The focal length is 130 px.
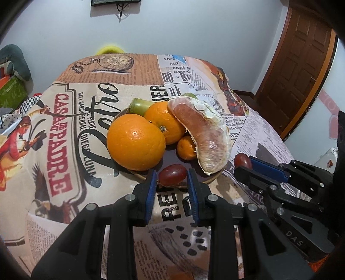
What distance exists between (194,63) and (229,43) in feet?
3.91

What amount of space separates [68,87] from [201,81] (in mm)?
385

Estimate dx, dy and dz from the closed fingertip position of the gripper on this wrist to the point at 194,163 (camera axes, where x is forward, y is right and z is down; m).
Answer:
(0.056, 0.032, 0.000)

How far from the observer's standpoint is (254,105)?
171.6 centimetres

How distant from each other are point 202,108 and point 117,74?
31.3 cm

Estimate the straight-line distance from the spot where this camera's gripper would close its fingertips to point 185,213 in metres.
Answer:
0.06

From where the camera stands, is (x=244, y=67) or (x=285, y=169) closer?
(x=285, y=169)

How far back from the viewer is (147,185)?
0.304ft

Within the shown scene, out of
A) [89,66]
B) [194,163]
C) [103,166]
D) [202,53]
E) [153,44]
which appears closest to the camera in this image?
[103,166]

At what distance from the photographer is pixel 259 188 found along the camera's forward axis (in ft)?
0.32

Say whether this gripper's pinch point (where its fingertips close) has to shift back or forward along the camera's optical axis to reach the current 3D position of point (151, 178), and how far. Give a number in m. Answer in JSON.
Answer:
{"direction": "back", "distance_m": 0.030}

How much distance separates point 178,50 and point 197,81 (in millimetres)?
980

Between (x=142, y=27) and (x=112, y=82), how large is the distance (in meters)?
0.93

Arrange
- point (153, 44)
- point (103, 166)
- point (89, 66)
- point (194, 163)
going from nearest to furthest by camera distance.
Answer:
point (103, 166) < point (194, 163) < point (89, 66) < point (153, 44)

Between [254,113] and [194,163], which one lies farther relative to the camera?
[254,113]

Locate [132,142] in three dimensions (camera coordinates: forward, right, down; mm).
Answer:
(119, -37, 4)

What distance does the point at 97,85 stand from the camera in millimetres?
284

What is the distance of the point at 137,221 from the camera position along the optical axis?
0.07m

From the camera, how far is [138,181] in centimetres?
15.6

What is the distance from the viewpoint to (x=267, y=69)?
1.42 m

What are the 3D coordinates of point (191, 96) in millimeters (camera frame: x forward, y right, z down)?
(193, 29, -65)

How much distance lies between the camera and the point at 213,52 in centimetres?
117.6

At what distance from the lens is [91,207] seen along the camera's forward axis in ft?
0.21

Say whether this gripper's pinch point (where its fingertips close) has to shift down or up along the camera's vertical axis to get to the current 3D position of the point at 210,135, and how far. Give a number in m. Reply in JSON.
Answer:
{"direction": "up", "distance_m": 0.039}

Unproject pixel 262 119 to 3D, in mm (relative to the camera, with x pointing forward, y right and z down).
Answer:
(329, 265, -58)

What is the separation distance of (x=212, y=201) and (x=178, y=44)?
133.6 cm

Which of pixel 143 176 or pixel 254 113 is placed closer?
pixel 143 176
